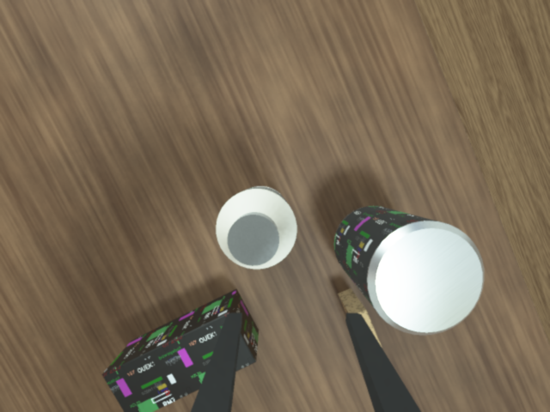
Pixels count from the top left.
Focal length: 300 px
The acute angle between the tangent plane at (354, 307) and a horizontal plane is 90°.
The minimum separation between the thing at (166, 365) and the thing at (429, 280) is 10.1 centimetres.
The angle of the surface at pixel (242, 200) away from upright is 33°.
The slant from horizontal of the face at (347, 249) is 90°.
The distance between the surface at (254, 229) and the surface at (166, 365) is 16.0 centimetres.
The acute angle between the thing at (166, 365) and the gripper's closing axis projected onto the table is 27°.
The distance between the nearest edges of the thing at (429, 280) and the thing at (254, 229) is 4.6 centimetres.
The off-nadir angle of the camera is 5°.
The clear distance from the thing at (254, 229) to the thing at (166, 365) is 4.9 centimetres.
